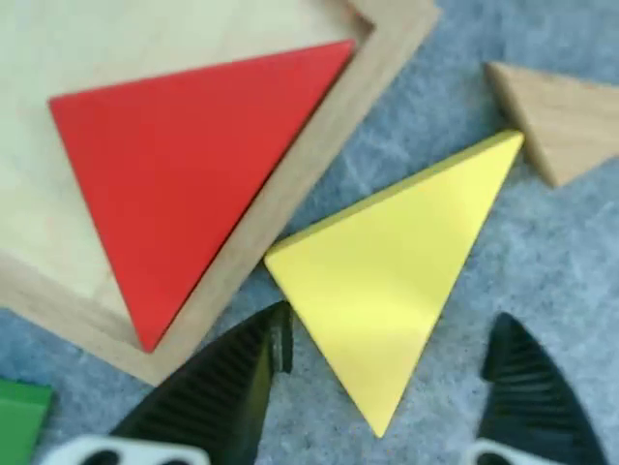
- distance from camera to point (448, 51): 0.10 m
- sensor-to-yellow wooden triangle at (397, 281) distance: 0.11 m
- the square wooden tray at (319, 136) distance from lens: 0.10 m
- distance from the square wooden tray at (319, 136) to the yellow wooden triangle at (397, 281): 0.04 m
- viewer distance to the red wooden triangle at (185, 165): 0.10 m
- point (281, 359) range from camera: 0.11 m
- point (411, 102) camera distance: 0.10 m
